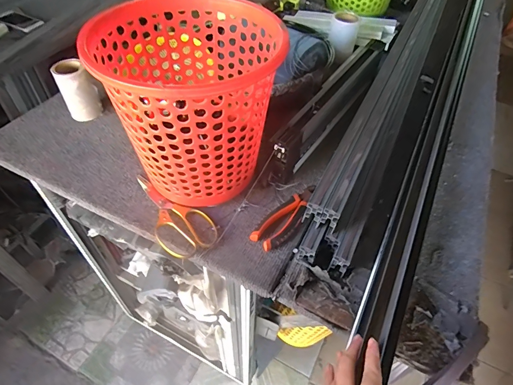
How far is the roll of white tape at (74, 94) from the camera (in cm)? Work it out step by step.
Edges: (66, 59), (94, 119)
Real size across the view: about 13.1 cm
Size in pixels = sqrt((94 - 66)^2 + (119 - 59)^2) = 66 px
Focal length: about 340 px
Depth = focal length * real size / size in pixels = 340 * 13.1 / 66 = 67.5 cm
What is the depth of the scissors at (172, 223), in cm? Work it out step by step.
Edges: (136, 179), (216, 228)
Real size across the view: about 14.9 cm
Size in pixels = sqrt((216 - 136)^2 + (228 - 179)^2) = 94 px
Depth = focal length * real size / size in pixels = 340 * 14.9 / 94 = 53.9 cm
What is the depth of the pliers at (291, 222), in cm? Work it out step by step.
Edges: (256, 241), (313, 185)
Real size across the view: about 12.7 cm
Size in pixels = sqrt((313 - 256)^2 + (241 - 185)^2) = 80 px
Depth = focal length * real size / size in pixels = 340 * 12.7 / 80 = 54.0 cm
